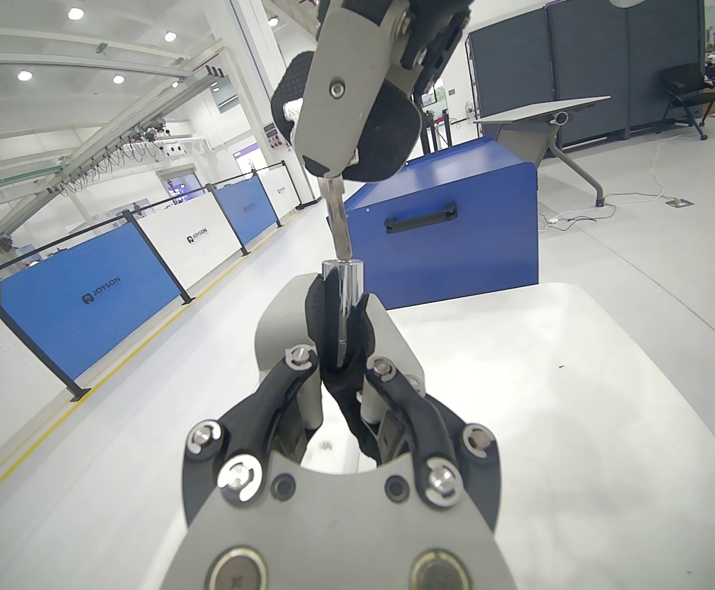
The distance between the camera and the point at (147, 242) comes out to 2.97 m.
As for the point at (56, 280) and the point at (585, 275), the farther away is the point at (56, 280).
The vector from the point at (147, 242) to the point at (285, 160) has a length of 3.89 m.
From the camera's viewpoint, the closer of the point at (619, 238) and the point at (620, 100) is the point at (619, 238).
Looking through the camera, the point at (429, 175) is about 0.66 m away.
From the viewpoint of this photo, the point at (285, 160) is 5.85 m away.
